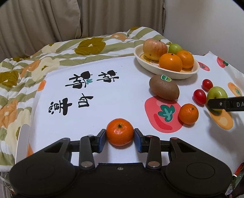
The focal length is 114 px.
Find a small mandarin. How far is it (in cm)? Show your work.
Position in the image: (119, 132)
Edges: (119, 118), (119, 146)
Span in pixels = 146 − 118 = 28 px
Real span ≈ 3.7 cm
Distance = focal length × real span ÷ span in pixels = 114 × 3.7 ÷ 28 = 15.1 cm
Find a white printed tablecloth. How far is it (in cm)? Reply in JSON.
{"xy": [107, 99], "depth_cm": 22.1}
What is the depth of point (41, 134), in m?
0.167
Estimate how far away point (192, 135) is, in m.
0.163
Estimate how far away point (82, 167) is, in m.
0.057
